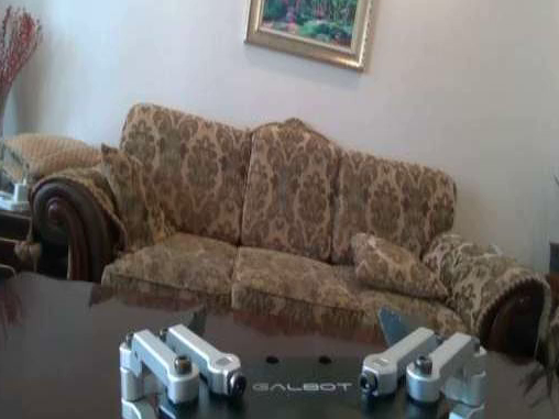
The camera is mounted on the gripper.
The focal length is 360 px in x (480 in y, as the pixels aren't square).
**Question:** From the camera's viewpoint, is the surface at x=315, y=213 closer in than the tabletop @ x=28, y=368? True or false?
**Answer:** False

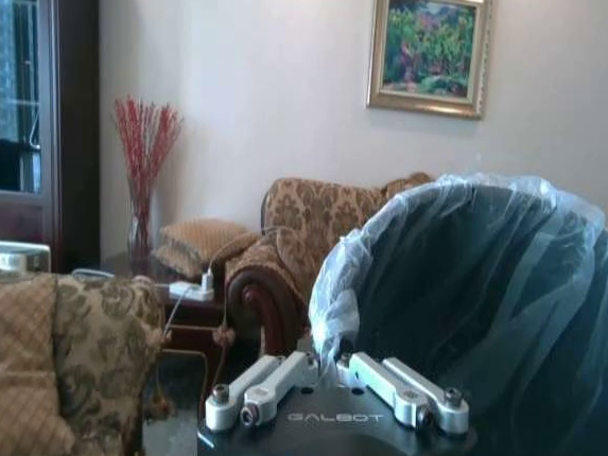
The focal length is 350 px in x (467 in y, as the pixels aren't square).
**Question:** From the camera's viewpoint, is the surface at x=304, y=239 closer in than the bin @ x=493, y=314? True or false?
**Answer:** False

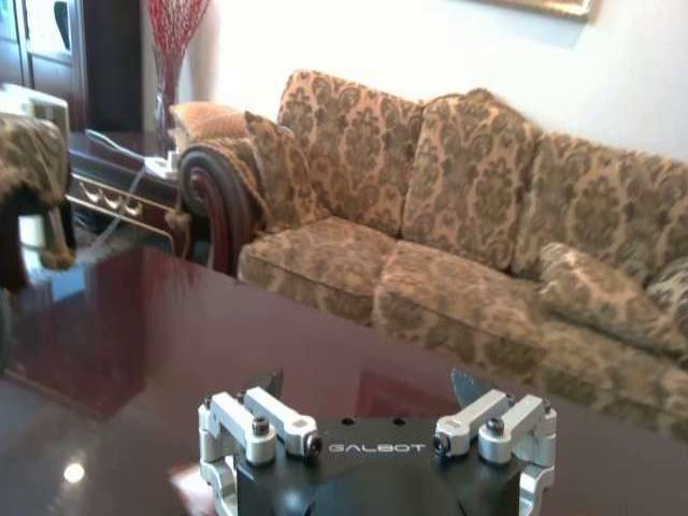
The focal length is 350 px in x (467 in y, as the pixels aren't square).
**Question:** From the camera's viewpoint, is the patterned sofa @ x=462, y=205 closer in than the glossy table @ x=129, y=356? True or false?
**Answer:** False

